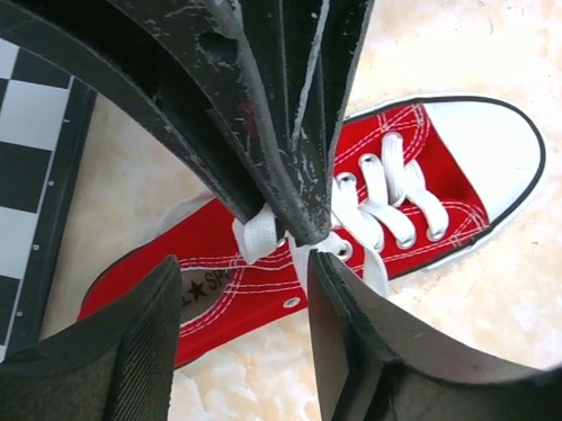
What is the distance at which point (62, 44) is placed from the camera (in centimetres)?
10.1

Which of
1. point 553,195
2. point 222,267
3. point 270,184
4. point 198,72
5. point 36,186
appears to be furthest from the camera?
point 553,195

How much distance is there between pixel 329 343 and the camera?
0.11 metres

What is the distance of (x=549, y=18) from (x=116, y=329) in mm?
306

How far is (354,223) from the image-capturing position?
0.718ft

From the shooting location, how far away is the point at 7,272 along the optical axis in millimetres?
251

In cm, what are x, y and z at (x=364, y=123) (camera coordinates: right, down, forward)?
(4.2, -4.5, 25.2)

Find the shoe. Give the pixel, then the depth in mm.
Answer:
[429, 175], 237 mm

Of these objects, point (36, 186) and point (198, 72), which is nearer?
point (198, 72)

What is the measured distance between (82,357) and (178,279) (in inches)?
2.52

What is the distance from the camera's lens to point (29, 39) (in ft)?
0.33

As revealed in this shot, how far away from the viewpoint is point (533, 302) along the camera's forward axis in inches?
10.68

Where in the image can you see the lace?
[257, 234]

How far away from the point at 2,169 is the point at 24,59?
0.211 feet

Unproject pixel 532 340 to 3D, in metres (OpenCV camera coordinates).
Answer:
(0.134, 0.070, 0.269)

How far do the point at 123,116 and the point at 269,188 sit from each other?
0.18m

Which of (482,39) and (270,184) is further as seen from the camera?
(482,39)

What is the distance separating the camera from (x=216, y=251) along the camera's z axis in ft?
0.70

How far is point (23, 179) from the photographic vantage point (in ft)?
0.84
